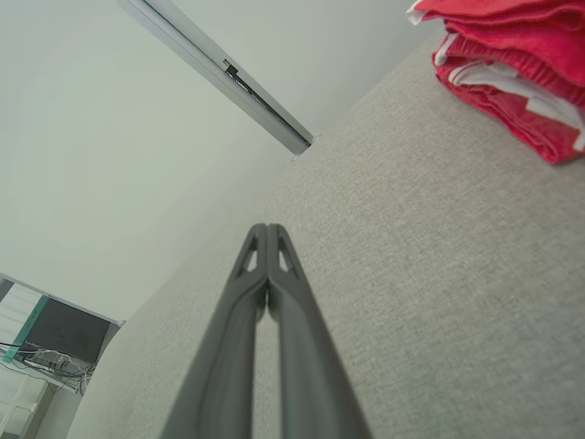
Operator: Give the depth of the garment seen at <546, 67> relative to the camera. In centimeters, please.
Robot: About 12.7 cm
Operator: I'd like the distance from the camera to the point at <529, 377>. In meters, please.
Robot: About 0.126 m
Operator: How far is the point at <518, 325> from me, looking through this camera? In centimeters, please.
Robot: About 13.8 cm
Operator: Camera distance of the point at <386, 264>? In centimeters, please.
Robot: About 20.2 cm
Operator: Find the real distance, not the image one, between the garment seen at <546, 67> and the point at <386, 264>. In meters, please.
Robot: About 0.127 m
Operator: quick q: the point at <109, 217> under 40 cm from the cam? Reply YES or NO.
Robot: NO
